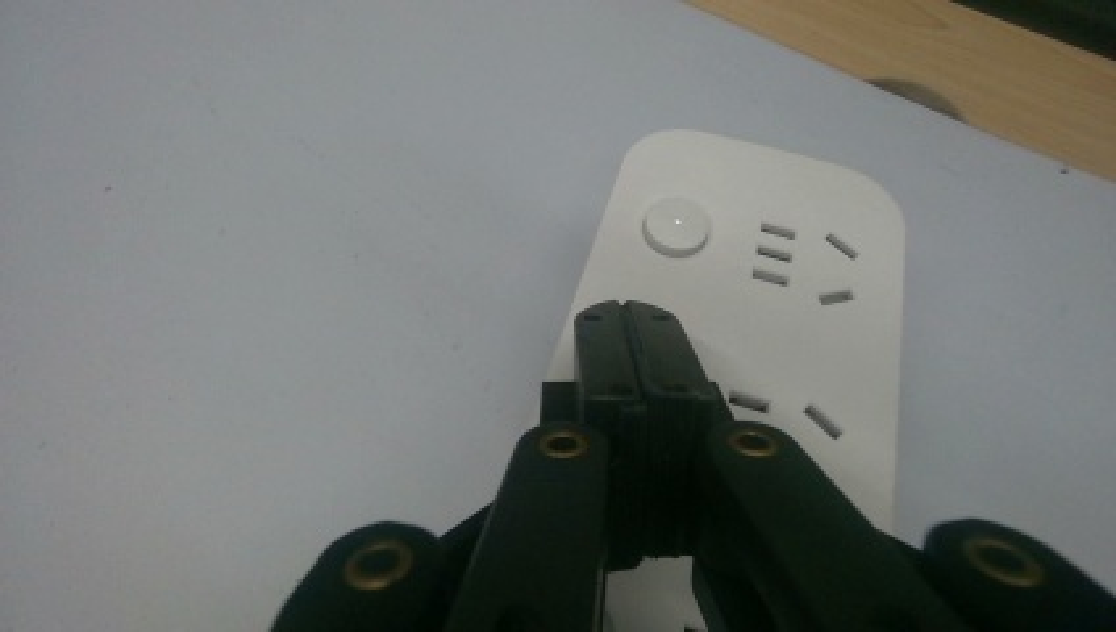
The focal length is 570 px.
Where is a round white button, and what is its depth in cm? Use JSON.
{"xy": [677, 227], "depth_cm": 12.1}
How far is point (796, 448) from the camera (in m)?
0.070
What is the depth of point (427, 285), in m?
0.148
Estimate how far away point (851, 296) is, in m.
0.118
